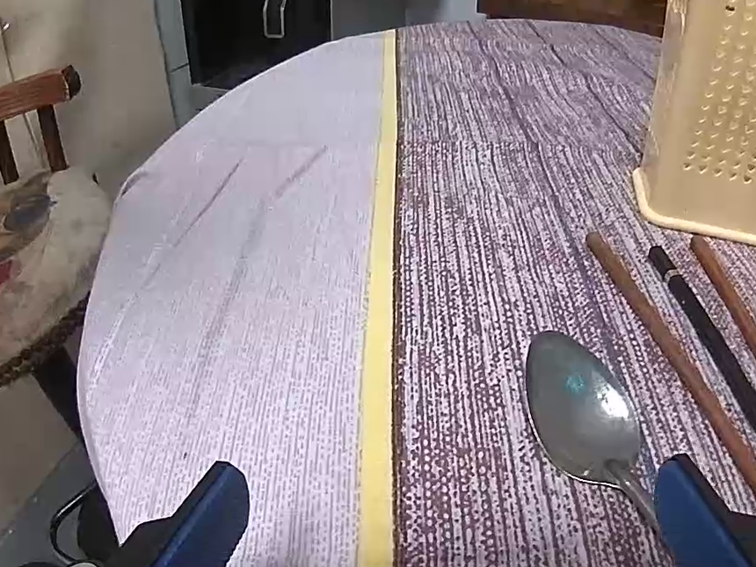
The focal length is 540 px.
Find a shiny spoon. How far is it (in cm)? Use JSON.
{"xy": [579, 411], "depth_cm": 16.5}
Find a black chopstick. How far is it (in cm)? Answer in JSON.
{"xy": [711, 336], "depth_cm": 20.9}
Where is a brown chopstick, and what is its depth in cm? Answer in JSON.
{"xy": [740, 451], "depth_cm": 16.9}
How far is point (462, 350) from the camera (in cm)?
20.3
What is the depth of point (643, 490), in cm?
15.8
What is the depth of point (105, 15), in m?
0.642
